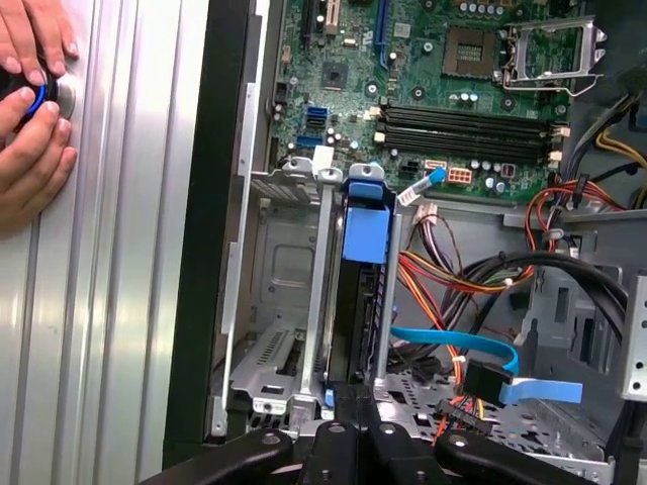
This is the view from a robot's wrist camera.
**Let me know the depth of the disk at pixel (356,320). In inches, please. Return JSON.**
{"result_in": 8.0}

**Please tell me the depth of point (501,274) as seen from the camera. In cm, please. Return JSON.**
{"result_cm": 31.0}

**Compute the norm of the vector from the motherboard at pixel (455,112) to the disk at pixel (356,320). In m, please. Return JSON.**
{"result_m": 0.211}

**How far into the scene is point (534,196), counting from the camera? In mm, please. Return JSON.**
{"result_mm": 328}

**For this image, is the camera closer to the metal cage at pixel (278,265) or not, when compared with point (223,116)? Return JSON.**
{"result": false}

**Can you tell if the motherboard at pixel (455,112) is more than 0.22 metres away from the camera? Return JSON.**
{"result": true}

